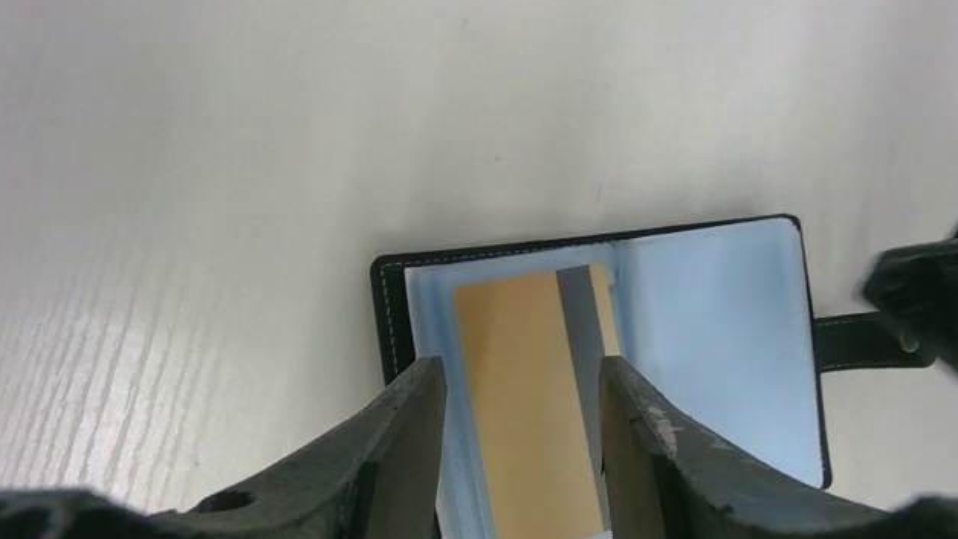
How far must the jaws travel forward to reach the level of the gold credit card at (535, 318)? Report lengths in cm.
4.4cm
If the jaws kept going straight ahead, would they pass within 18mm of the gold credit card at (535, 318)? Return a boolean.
false
